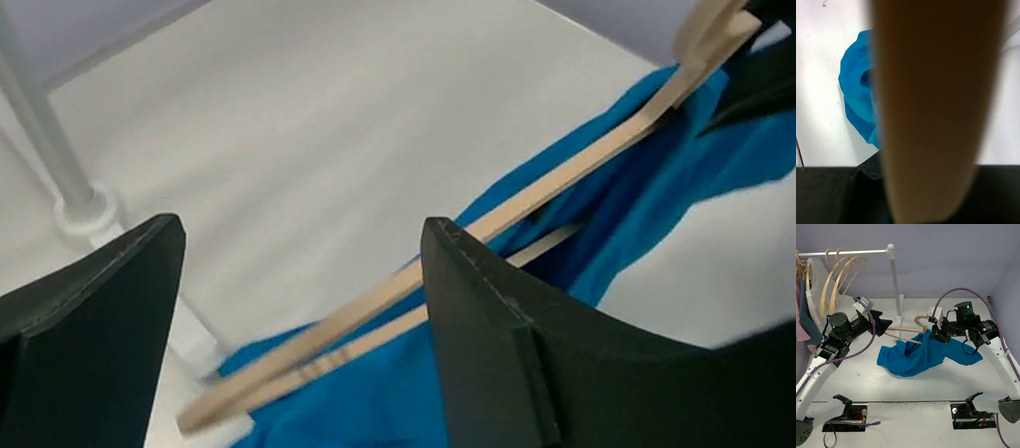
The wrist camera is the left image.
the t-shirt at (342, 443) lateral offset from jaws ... 20 millimetres right
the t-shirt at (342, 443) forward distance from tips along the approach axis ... 21 millimetres
